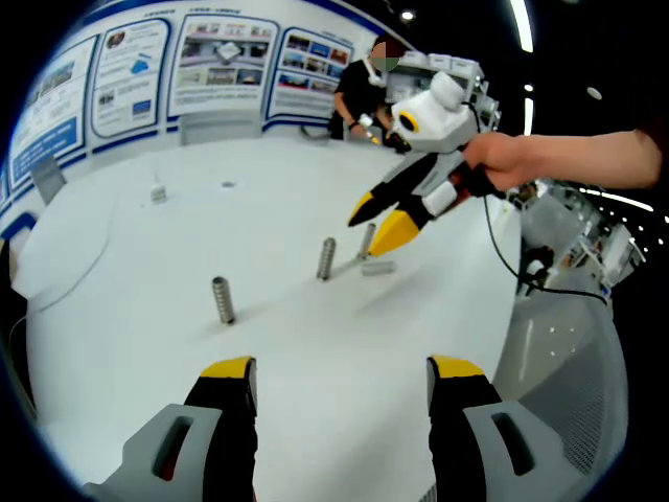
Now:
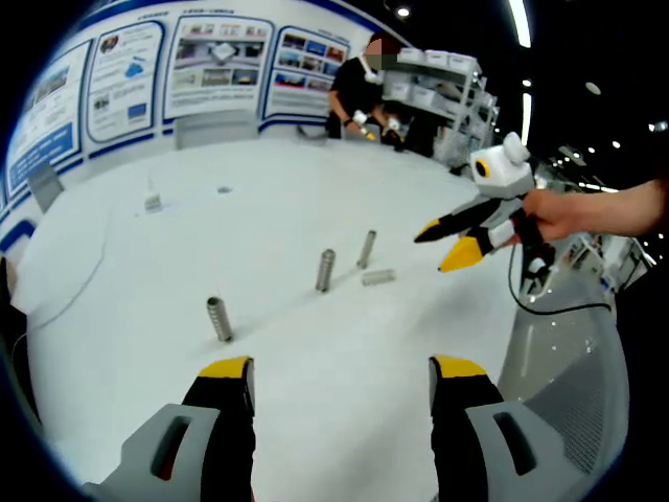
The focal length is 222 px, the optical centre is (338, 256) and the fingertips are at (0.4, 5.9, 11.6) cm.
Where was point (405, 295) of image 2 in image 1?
[404, 287]
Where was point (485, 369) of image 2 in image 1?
[483, 369]
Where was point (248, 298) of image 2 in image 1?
[251, 284]
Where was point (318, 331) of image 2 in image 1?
[319, 317]
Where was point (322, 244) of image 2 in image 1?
[323, 235]
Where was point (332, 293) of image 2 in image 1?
[333, 282]
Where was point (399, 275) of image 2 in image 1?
[399, 267]
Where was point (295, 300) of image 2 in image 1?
[296, 287]
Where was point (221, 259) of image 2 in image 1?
[224, 248]
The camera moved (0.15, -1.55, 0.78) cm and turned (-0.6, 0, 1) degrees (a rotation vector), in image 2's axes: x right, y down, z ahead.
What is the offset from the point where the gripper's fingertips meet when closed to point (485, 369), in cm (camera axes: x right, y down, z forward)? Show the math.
In image 1: (483, 369)
Lens distortion: too large to triangulate
Estimated depth ≈ 20.5 cm
Right of the camera ≈ 18.4 cm
Down from the camera ≈ 14.1 cm
Offset = (right, down, depth) - fingertips = (18.4, 14.1, 20.5) - (0.4, 5.9, 11.6) = (18.0, 8.2, 8.9) cm
Would the fingertips close on that exact spot? no
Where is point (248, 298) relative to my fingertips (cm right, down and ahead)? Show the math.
In image 1: (251, 284)
Lens distortion: too large to triangulate
Estimated depth ≈ 23.5 cm
Right of the camera ≈ -10.2 cm
Down from the camera ≈ 4.8 cm
Offset = (right, down, depth) - fingertips = (-10.2, 4.8, 23.5) - (0.4, 5.9, 11.6) = (-10.6, -1.1, 11.9) cm
Would the fingertips close on that exact spot? no
